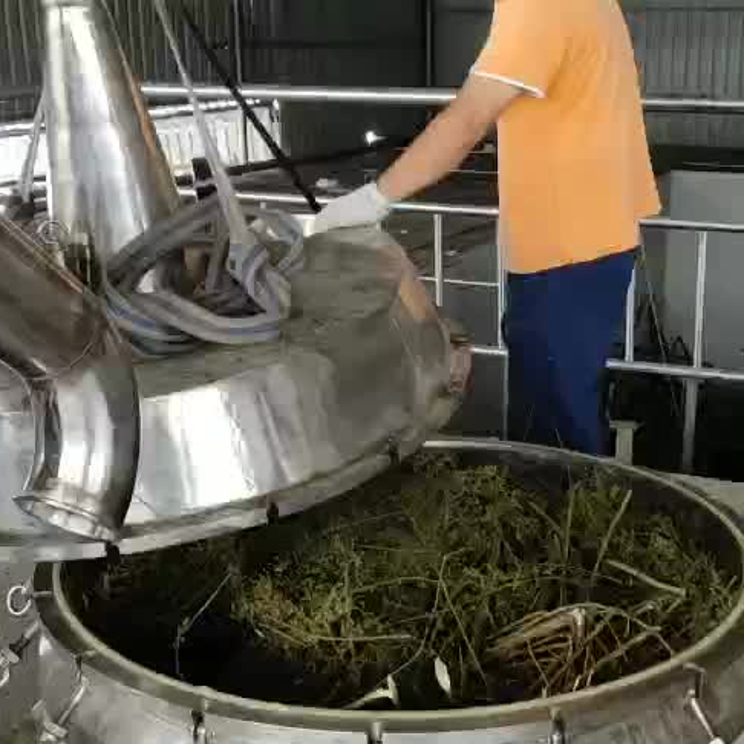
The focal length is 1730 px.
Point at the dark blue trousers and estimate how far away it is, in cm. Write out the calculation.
Location: (564, 351)
Opposite edges: (547, 444), (579, 264)
Size in the image = √((579 - 547)² + (444 - 264)²) = 183 px
Physical size ≈ 49.2 cm
Depth = focal length × physical size / size in the image = 1730 × 49.2 / 183 = 465.1 cm
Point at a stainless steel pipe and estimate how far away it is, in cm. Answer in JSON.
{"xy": [652, 103], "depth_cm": 498.1}
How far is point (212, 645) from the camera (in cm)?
329.7
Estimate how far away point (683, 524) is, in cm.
337.5
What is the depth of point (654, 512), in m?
3.427
